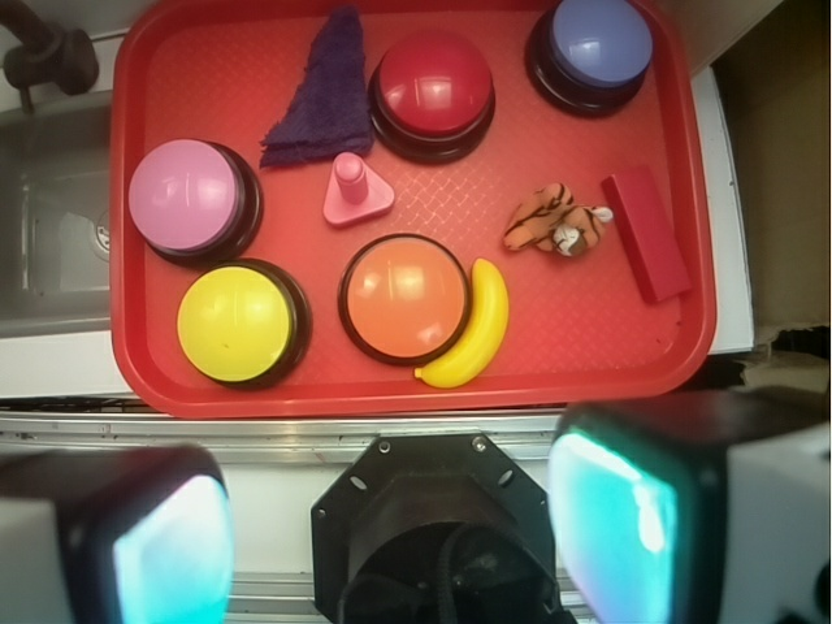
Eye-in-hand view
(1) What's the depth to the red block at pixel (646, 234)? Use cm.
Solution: About 28.2 cm
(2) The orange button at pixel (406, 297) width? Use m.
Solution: About 0.079 m
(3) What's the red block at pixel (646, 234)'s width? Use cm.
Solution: About 3.3 cm
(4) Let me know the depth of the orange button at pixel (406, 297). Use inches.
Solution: About 10.2 in
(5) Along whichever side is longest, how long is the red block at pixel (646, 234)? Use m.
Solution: About 0.089 m
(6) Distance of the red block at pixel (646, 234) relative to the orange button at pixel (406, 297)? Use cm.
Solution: About 17.1 cm
